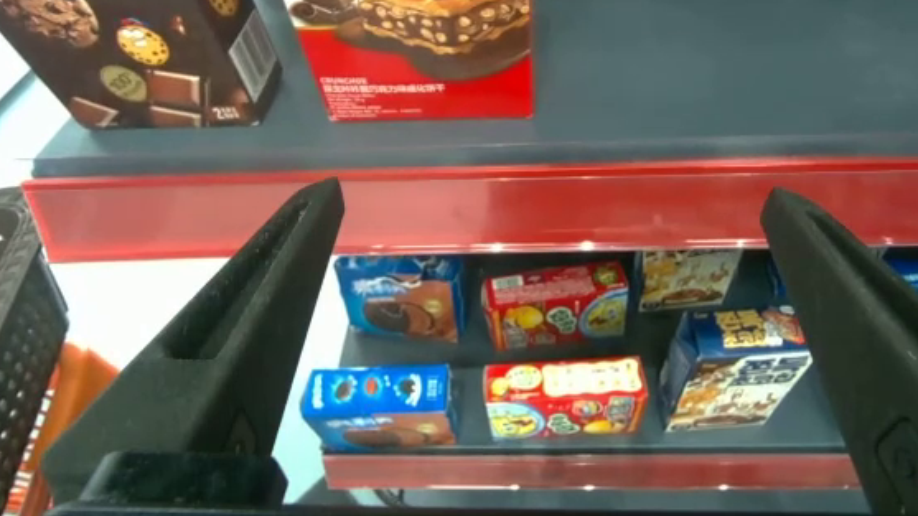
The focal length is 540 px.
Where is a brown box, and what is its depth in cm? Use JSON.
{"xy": [131, 20], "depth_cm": 21.2}
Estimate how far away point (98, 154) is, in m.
0.239
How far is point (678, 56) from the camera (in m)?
0.272
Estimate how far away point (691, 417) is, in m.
0.510
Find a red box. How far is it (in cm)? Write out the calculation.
Pixel: (421, 12)
Edge pixels: (294, 24), (531, 24)
Size in pixels = 531 - 294 = 237 px
True size ≈ 9.5 cm
Depth = focal length · true size / size in pixels = 540 · 9.5 / 237 = 21.6 cm
